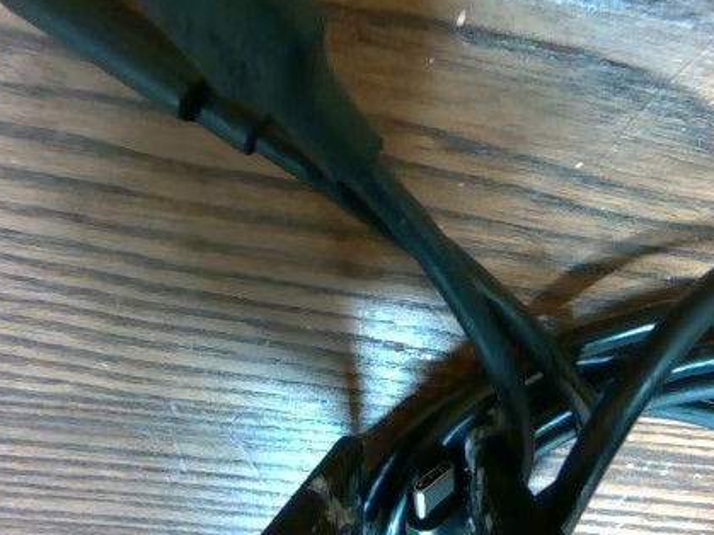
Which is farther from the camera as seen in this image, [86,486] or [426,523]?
[86,486]

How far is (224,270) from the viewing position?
0.088 metres

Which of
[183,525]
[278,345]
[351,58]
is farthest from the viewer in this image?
[183,525]

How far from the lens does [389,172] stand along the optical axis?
7.8 centimetres

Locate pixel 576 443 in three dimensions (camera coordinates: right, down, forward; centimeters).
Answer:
(3.3, 2.7, 8.0)

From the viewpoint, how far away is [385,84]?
7.4 cm

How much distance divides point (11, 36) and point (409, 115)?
51 mm

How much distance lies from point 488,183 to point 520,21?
22 mm

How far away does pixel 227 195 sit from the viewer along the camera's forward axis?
8.3 centimetres

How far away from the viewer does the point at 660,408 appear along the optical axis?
0.087 meters

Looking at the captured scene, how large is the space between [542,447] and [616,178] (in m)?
0.047

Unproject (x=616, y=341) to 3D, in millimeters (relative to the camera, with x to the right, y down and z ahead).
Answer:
(42, 12, 85)

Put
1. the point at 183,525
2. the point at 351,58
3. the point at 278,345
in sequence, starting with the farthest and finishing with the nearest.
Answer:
the point at 183,525 → the point at 278,345 → the point at 351,58

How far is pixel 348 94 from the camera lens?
7.5 cm

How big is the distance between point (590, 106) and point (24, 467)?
0.117 meters

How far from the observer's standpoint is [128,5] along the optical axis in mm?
72

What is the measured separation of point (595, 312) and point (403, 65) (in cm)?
5.0

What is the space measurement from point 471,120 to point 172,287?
0.171 ft

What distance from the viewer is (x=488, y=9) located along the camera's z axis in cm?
6.9

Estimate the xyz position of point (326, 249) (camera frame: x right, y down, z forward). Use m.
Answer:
(-0.004, -0.003, 0.085)

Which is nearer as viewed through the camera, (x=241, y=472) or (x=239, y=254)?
(x=239, y=254)

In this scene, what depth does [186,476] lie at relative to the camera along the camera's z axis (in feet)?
0.358

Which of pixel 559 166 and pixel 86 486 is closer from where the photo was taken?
pixel 559 166
